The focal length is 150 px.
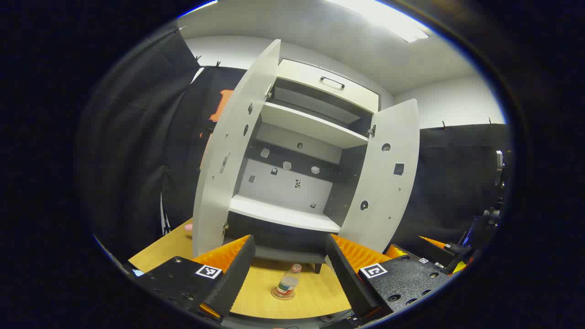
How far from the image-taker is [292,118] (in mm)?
605

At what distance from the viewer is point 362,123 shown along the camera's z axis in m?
0.65

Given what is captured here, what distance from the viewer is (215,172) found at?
0.887 ft

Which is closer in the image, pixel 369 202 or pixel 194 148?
pixel 369 202

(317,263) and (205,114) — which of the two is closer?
(317,263)

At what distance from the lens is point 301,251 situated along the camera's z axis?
0.59 metres

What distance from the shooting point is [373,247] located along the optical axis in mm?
334

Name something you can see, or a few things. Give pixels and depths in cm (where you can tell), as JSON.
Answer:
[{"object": "wooden table", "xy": [315, 297]}, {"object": "handle", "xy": [332, 82], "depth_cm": 52.1}, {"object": "white cabinet", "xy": [301, 128], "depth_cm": 70.6}, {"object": "small clear bottle", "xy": [288, 283]}]

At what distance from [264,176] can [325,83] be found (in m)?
0.60

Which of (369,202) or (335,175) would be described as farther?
(335,175)

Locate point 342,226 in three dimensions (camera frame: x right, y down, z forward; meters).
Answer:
(0.215, 0.288, 0.545)

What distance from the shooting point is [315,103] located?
0.67 meters

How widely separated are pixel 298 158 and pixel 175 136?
86.6 centimetres

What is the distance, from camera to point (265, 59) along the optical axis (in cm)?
26.5

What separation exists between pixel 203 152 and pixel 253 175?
0.41 meters

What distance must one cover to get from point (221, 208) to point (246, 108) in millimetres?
319

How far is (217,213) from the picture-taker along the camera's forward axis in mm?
346

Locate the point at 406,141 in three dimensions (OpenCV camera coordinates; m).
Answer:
(0.358, -0.089, 0.348)
